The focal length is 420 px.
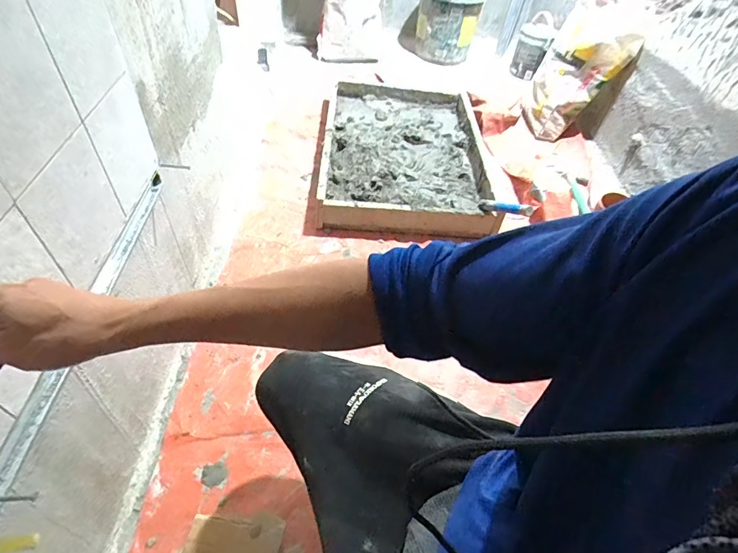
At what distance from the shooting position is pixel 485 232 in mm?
1218

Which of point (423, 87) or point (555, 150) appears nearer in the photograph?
point (555, 150)

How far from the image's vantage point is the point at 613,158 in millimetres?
1550

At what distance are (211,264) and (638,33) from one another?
1.59 meters

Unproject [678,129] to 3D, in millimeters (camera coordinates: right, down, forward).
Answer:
(943, -447, 1289)

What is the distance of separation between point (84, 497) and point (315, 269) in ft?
1.72

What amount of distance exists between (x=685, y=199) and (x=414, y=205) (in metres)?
1.00

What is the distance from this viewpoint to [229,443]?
0.79m

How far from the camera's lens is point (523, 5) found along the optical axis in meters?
1.89

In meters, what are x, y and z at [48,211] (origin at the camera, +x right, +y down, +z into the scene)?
(-0.348, -0.071, 0.460)

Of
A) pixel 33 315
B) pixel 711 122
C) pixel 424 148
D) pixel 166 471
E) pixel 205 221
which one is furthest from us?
pixel 424 148

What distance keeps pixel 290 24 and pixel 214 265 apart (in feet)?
5.36

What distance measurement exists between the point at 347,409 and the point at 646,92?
154.6 centimetres

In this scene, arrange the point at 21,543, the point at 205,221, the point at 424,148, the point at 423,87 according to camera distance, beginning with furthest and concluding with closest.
the point at 423,87 > the point at 424,148 > the point at 205,221 > the point at 21,543

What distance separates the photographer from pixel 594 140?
65.26 inches

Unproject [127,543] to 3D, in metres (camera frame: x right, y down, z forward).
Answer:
(-0.386, 0.426, 0.675)

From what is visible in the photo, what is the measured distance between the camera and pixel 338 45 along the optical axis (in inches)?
77.56

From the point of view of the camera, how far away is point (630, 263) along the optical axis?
0.22 m

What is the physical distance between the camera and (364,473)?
20.43 inches

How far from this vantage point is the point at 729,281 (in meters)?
0.18

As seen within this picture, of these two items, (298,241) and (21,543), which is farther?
(298,241)

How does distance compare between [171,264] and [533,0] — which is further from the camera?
[533,0]

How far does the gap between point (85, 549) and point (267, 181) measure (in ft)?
3.29
